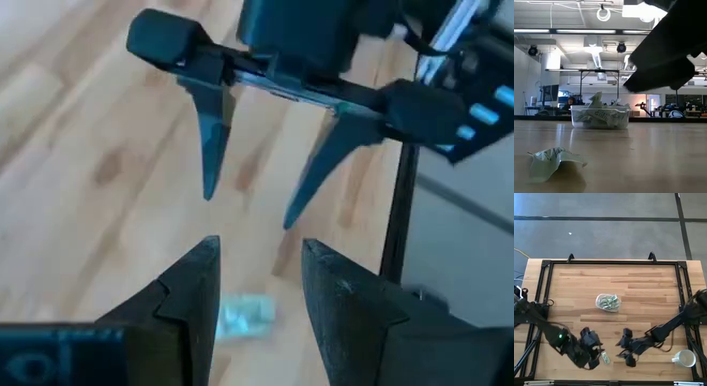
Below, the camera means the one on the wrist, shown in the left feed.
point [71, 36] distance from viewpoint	31.2 cm
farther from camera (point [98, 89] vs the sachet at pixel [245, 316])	point [98, 89]
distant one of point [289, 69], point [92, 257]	point [92, 257]
